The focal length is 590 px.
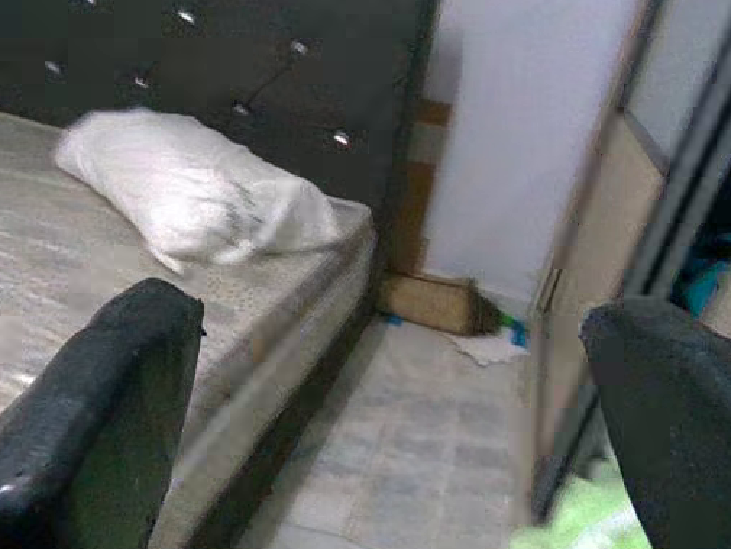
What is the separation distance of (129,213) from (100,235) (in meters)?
0.063

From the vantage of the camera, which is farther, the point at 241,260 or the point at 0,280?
the point at 241,260

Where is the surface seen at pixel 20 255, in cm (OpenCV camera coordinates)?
(-53.7, -2.9, 90.1)

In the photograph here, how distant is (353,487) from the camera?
3.650ft

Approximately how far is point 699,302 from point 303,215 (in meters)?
0.658

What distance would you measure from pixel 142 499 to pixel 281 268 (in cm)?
94.9

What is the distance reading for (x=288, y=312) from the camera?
95.6 centimetres

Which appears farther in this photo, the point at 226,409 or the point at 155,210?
the point at 155,210

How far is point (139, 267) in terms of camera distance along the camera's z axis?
0.929 m

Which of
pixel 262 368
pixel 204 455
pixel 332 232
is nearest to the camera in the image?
pixel 204 455

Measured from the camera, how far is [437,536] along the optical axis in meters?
1.041

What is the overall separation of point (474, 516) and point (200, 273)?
0.669 metres

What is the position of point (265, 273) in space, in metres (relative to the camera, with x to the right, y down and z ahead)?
(-0.170, -0.002, 0.997)

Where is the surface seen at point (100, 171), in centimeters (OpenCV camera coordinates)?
(-51.1, -19.8, 112.3)

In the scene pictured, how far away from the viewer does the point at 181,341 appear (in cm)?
9.0

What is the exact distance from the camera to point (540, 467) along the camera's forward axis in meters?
1.066

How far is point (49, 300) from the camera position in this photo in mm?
804

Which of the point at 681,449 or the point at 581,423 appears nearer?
the point at 681,449

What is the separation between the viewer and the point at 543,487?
100.4cm

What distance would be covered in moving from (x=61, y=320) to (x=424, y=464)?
2.455ft

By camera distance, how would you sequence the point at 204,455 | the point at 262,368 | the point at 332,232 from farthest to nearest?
the point at 332,232, the point at 262,368, the point at 204,455

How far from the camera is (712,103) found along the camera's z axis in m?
0.766

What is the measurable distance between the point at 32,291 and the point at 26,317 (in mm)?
69
